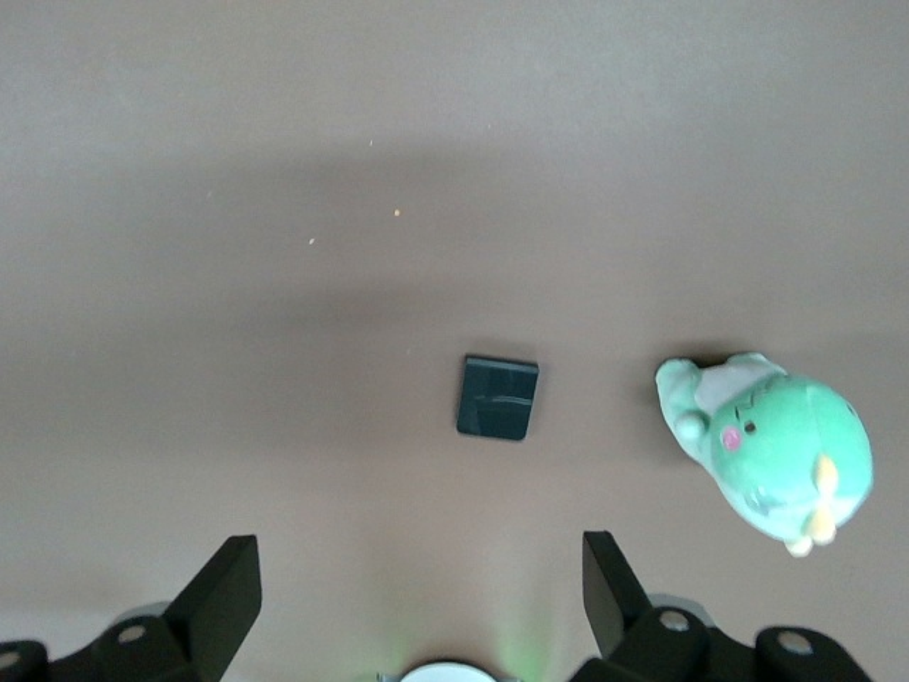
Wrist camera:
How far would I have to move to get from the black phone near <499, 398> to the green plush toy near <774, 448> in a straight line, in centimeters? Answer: About 24.5 cm apart.
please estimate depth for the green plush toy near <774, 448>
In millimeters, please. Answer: Looks like 373 mm.
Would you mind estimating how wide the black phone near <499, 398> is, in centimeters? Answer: Looks like 7.0 cm.
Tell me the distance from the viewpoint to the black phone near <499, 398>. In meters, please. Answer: The black phone near <499, 398> sits about 0.543 m away.
